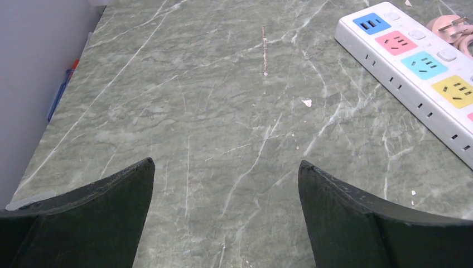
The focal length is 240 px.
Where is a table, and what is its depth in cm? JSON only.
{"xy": [223, 111], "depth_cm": 28.7}
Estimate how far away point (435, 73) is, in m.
0.251
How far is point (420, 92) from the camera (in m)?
0.243
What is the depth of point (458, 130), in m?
0.221
